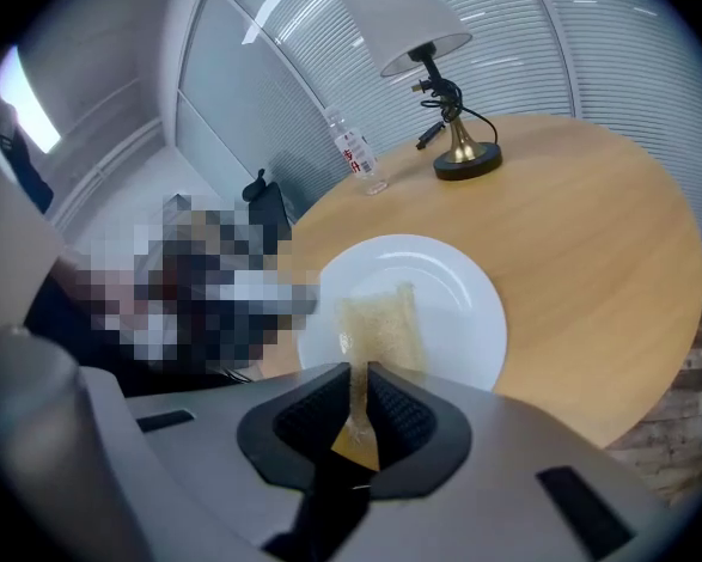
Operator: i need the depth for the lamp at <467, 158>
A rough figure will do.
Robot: about 24 centimetres
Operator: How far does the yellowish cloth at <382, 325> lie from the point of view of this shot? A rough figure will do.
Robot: about 12 centimetres
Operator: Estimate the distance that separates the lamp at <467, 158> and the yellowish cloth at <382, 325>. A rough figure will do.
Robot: about 32 centimetres
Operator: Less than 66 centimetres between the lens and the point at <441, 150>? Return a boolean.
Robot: true
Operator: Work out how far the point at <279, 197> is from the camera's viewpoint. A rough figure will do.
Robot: about 123 centimetres
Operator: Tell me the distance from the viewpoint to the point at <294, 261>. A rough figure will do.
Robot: about 44 centimetres
